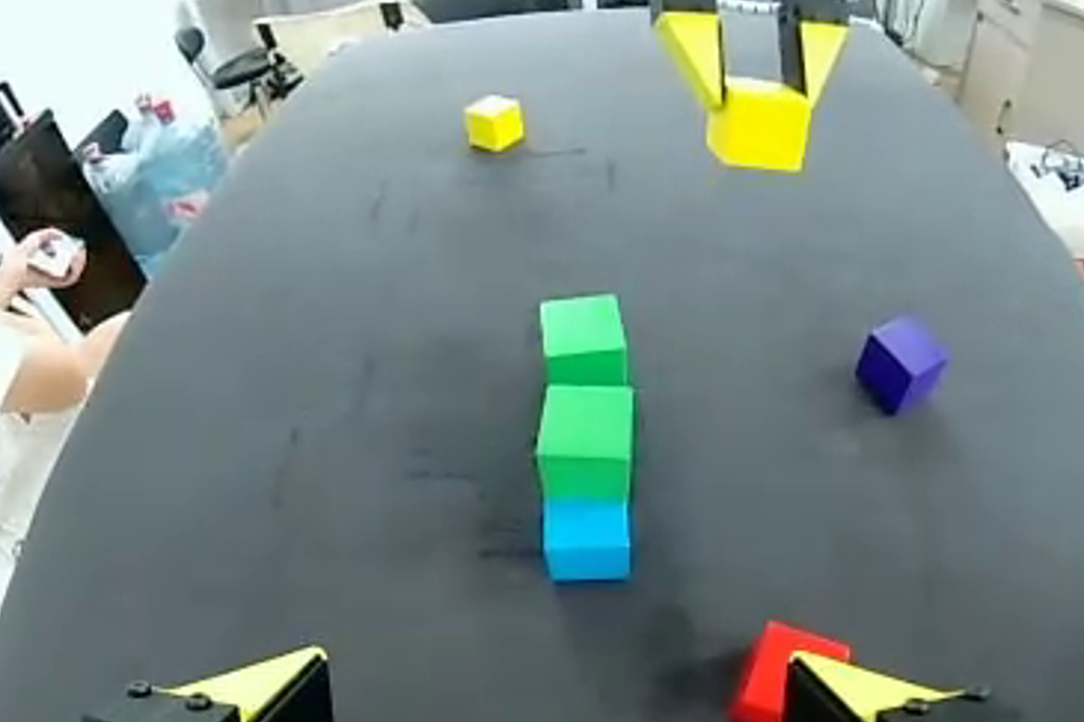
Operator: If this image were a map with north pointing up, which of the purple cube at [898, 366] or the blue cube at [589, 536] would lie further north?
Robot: the purple cube
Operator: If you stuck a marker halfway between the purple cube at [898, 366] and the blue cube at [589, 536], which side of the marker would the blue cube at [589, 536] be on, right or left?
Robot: left
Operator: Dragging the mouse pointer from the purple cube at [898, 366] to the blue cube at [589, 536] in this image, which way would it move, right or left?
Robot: left
